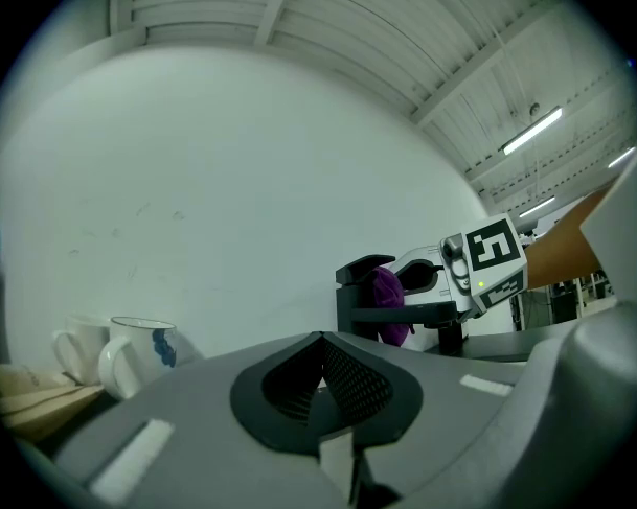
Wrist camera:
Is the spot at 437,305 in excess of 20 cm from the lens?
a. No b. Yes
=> a
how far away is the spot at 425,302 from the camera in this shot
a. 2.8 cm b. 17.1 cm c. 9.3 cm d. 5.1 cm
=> b
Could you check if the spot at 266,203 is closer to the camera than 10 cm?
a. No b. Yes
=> a
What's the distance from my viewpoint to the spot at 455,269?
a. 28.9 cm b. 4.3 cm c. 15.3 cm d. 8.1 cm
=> c
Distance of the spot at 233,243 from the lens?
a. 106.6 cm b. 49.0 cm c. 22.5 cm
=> c
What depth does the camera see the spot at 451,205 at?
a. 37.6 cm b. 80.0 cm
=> b
